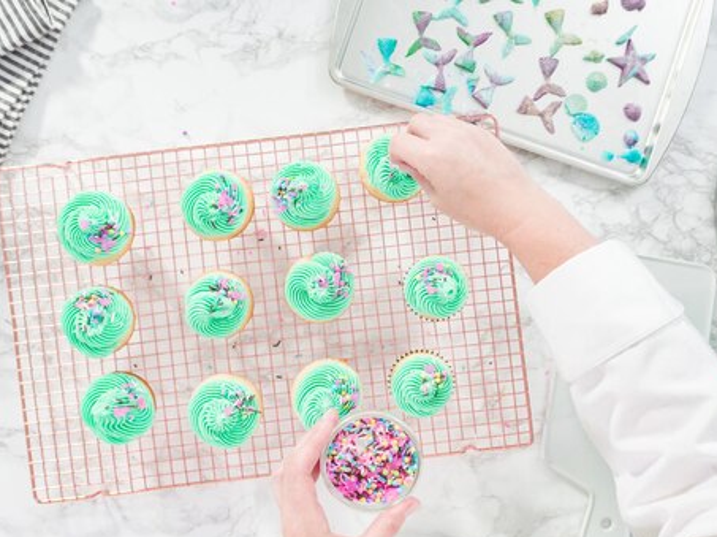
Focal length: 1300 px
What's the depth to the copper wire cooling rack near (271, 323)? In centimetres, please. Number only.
111.8
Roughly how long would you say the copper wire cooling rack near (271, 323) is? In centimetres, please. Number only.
43.1
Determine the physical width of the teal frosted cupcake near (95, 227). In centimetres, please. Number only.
6.2
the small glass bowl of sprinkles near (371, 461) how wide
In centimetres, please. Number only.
7.7
